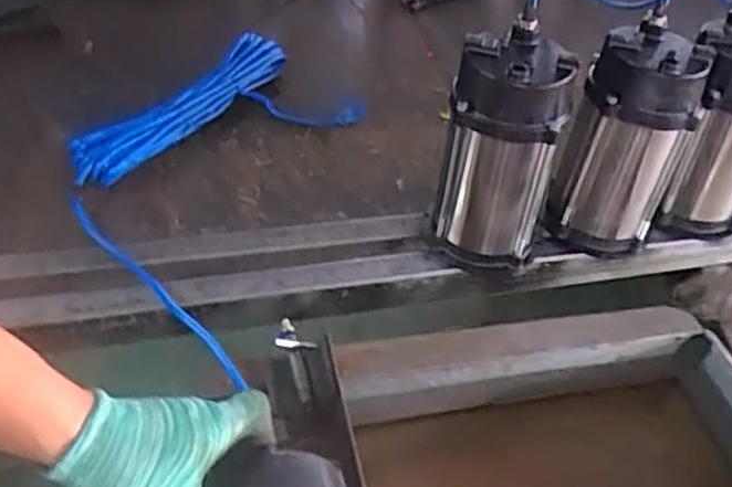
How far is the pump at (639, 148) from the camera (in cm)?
89.2
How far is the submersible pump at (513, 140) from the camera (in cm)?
84.4
